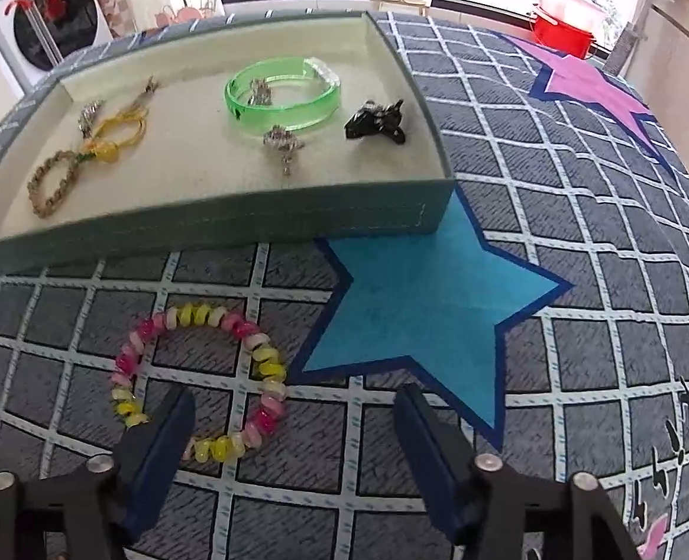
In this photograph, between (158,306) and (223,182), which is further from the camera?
(223,182)

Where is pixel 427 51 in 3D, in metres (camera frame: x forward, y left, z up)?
(0.267, -0.079, 0.198)

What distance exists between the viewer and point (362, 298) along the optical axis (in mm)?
150

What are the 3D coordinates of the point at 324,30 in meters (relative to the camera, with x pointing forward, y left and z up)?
(0.245, 0.008, 0.203)

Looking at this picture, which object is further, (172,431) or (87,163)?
(87,163)

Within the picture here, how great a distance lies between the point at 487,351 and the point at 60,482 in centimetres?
15.0

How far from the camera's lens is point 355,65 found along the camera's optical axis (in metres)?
0.246

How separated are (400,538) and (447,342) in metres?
0.077

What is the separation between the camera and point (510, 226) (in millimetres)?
172

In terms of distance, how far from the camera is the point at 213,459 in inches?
4.53

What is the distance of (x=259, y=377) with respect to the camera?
0.132m

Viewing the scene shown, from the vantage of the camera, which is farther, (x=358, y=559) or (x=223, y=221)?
(x=223, y=221)

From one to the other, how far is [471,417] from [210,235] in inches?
5.19

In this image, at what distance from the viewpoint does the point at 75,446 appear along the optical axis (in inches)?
4.35

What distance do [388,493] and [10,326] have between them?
207 mm

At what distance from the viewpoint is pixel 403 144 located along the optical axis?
196mm

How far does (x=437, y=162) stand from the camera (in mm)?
154

